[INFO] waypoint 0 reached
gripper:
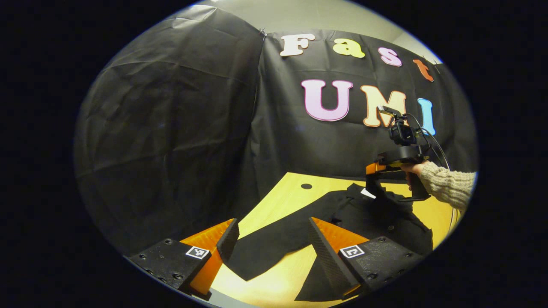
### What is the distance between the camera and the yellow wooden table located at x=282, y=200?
roughly 44.4cm

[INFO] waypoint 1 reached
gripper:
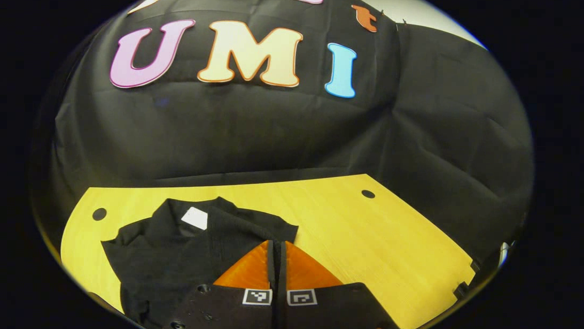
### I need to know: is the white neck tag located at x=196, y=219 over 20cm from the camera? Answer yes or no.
yes

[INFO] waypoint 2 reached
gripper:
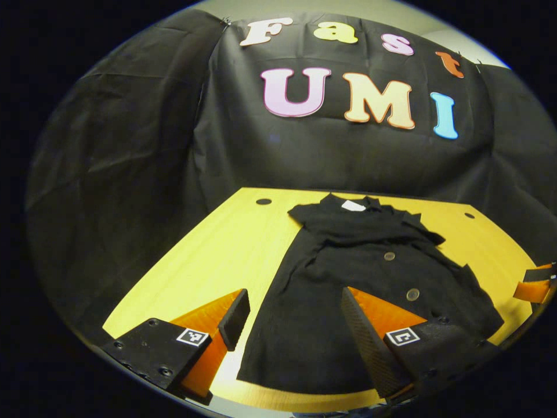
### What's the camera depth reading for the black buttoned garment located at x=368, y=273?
roughly 24.7cm

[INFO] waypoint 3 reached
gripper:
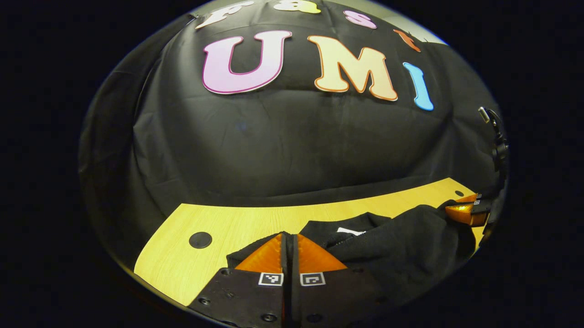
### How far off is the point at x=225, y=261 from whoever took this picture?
roughly 15.1cm

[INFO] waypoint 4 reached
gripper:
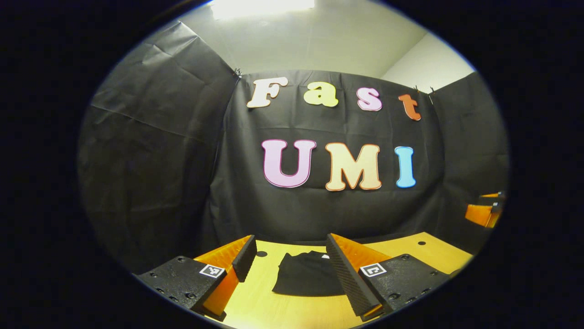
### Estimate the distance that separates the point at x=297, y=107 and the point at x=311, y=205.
roughly 66.0cm

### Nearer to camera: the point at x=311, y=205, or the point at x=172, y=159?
the point at x=172, y=159

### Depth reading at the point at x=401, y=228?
roughly 61.6cm

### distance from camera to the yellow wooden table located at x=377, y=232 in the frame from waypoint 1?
roughly 38.5cm

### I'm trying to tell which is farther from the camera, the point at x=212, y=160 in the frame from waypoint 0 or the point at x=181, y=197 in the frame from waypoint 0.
the point at x=212, y=160 in the frame from waypoint 0

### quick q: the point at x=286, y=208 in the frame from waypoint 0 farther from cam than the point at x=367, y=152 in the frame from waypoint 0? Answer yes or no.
no

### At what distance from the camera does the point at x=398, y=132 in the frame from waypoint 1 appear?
roughly 70.3cm

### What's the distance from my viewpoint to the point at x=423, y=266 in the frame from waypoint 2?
roughly 23.4cm

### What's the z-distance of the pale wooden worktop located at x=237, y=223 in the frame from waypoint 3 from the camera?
roughly 25.0cm

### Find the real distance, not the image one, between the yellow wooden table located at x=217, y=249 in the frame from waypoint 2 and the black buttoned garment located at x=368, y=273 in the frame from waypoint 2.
roughly 27.6cm

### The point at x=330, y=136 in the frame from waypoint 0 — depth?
roughly 72.1cm

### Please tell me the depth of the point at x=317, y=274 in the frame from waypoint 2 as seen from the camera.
roughly 25.4cm

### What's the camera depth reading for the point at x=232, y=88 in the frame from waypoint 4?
roughly 93.3cm

